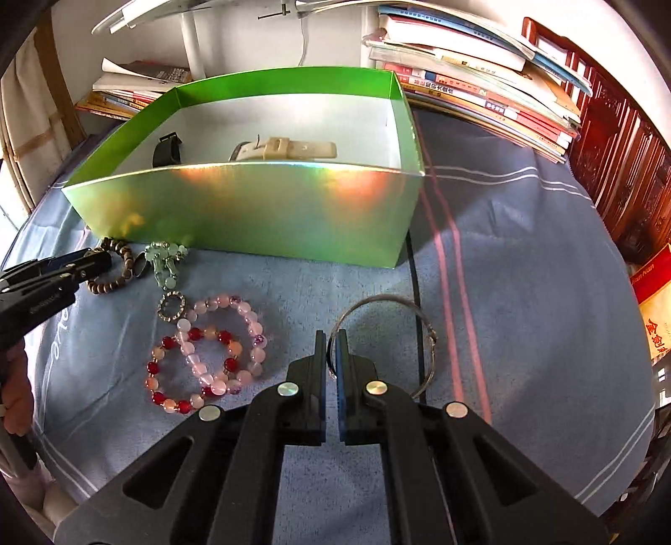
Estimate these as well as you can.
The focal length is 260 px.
Comparing how far the point at (x=316, y=80) and the point at (x=273, y=319) are from the camera, the nearer is the point at (x=273, y=319).
The real-world distance between the point at (x=146, y=159) and the point at (x=316, y=80) is approximately 211 millimeters.
In the comparison between the point at (x=416, y=198) and the point at (x=146, y=159), the closer to the camera is the point at (x=416, y=198).
Between the point at (x=368, y=227) and the point at (x=454, y=113), the one that lies farther from the camera is the point at (x=454, y=113).
The range from the camera to the point at (x=215, y=203) is 125 millimeters.
Measured point to point, the point at (x=416, y=198) and the point at (x=368, y=227) are 30 millimeters apart.
